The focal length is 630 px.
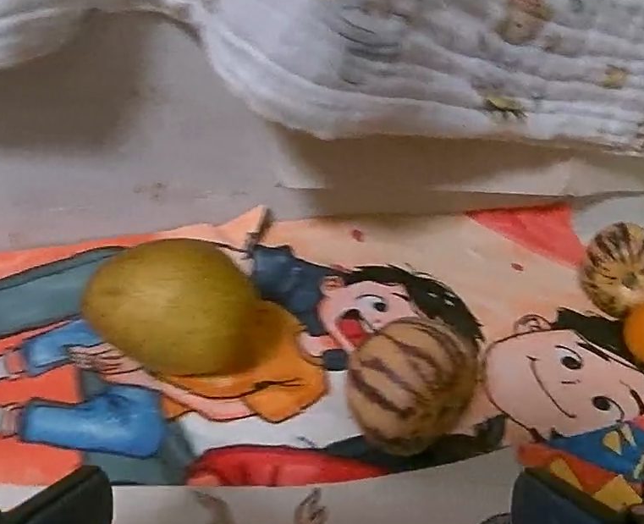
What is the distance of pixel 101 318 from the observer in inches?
9.14

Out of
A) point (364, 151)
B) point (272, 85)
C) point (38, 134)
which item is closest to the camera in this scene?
point (272, 85)

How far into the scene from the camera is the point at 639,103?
32.4cm

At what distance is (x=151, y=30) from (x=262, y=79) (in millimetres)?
80

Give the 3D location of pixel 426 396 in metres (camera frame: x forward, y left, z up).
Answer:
(0.208, -0.036, -0.045)

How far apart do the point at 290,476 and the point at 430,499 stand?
5.2cm

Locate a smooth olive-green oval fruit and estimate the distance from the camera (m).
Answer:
[172,306], 0.227 m

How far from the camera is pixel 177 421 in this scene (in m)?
0.232

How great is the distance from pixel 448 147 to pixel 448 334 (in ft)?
0.408

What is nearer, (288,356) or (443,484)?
(443,484)

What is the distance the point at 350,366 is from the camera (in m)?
0.223

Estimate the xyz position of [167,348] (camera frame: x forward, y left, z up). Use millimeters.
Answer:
(228, 58, -32)

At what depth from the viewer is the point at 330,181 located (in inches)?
11.80

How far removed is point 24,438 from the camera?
0.687 ft

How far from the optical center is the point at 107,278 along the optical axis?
0.763 ft

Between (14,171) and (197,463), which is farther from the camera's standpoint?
(14,171)

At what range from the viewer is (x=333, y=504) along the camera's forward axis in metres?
0.207

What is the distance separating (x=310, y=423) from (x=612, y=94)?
0.242 meters
